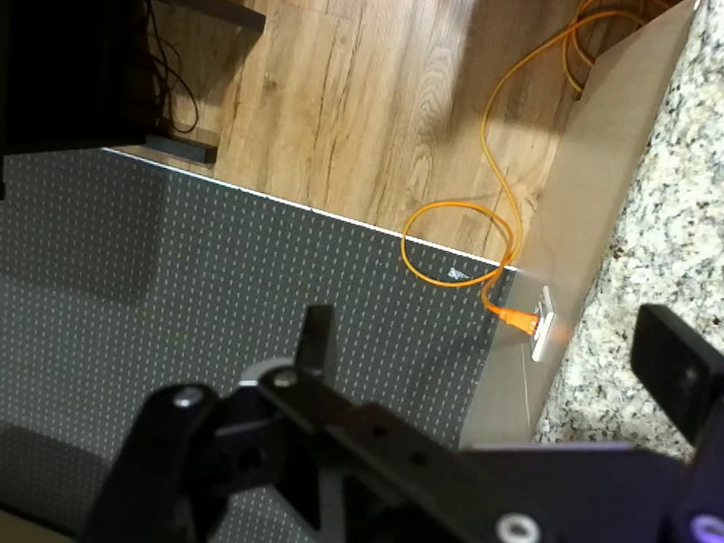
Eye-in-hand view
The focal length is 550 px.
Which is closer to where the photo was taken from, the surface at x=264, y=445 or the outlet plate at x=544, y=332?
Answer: the surface at x=264, y=445
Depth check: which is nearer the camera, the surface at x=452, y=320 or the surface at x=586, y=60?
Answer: the surface at x=586, y=60
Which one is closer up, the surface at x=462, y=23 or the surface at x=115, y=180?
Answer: the surface at x=462, y=23
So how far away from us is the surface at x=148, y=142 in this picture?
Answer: around 1.33 meters
